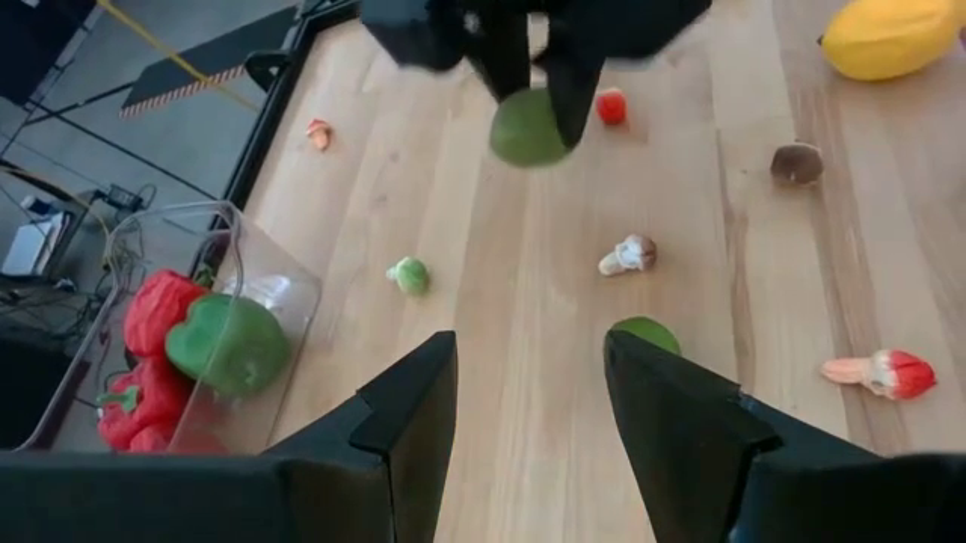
The physical width of the green lime near (524, 134) comes out to 0.042 m.
The camera sees the brown-capped toy mushroom near (796, 163) at a depth of 0.293 m.
